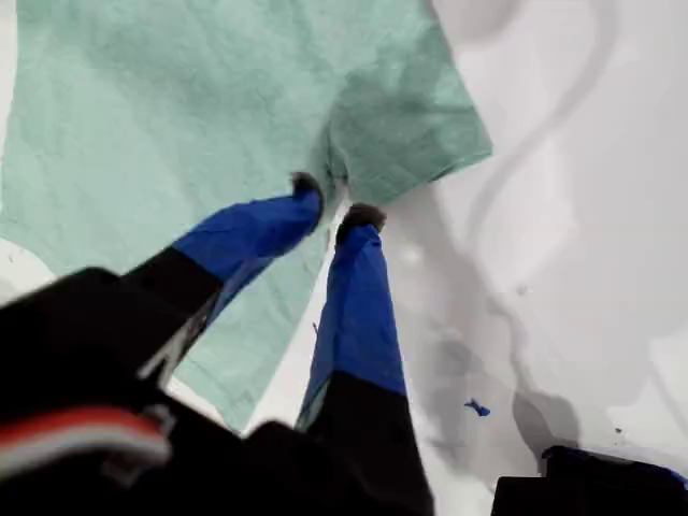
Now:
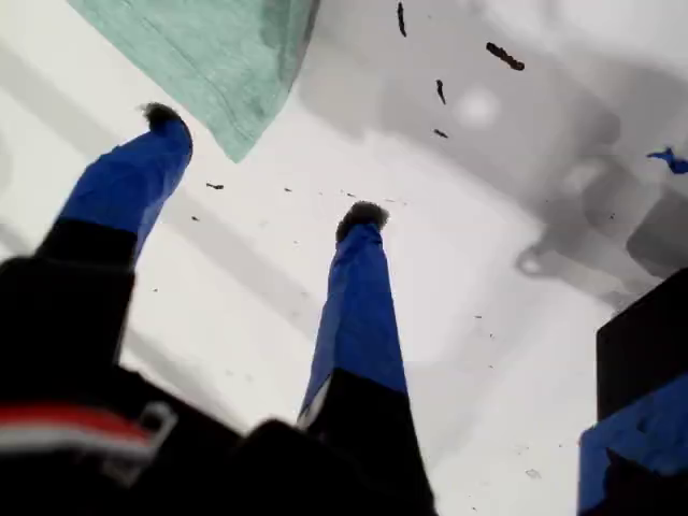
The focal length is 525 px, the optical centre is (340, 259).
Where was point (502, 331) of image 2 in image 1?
out of view
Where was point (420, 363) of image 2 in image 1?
out of view
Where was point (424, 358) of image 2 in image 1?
out of view
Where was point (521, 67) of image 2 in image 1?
hidden
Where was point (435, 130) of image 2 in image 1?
hidden
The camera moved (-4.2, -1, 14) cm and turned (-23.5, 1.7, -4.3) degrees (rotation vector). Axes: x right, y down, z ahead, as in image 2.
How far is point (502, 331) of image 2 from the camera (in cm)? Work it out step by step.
Match in image 1: out of view, so can't triangulate
Depth by eye ≈ 24.9 cm
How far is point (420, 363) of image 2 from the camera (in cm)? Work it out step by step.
Match in image 1: out of view, so can't triangulate
Depth by eye ≈ 28.5 cm
